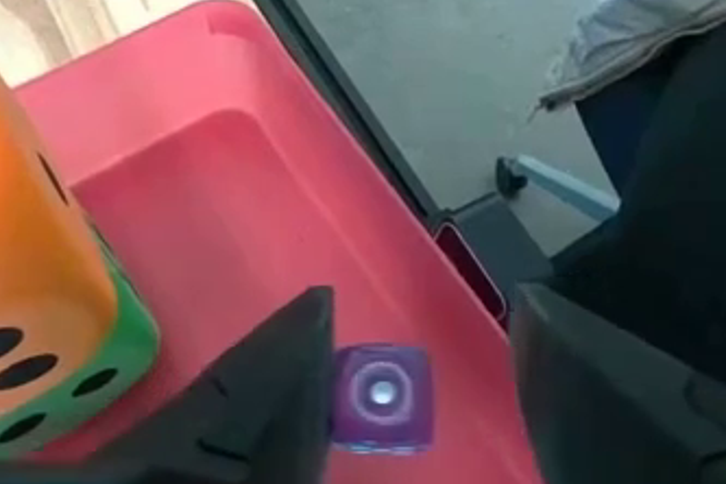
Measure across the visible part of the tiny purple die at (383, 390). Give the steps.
Physical size ≈ 1.4 cm
Endpoints: (383, 345), (383, 452)
Apparent size = 452 − 345 = 107 px
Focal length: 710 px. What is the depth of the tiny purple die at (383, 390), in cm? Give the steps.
Depth = focal length × physical size ÷ apparent size = 710 × 1.4 ÷ 107 = 9.3 cm
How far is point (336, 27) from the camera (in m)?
1.36
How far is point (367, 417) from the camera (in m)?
0.09
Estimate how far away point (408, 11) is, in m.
1.39
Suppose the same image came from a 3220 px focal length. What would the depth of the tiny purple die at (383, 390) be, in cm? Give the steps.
Depth = focal length × physical size ÷ apparent size = 3220 × 1.4 ÷ 107 = 42.1 cm
